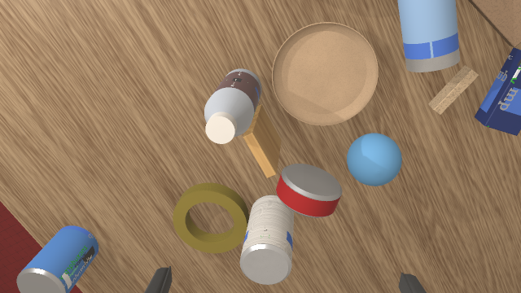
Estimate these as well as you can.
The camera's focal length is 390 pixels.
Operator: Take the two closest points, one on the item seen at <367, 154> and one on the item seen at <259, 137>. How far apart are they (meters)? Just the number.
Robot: 0.09
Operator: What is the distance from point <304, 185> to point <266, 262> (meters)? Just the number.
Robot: 0.11
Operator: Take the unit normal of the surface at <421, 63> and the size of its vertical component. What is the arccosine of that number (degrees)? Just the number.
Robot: 38
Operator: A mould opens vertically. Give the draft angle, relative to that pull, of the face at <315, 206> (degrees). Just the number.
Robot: 80
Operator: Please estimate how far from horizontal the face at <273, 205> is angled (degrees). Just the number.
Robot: 90
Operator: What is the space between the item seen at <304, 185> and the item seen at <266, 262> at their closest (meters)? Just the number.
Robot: 0.03
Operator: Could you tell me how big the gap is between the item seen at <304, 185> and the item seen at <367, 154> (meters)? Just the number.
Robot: 0.02
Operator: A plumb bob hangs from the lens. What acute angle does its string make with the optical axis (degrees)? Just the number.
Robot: 25
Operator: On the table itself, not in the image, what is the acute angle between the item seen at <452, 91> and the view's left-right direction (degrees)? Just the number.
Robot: 56
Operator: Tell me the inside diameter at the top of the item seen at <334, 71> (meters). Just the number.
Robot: 0.13
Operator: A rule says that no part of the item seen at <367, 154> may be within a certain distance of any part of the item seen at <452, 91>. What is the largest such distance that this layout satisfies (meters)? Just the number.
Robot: 0.06
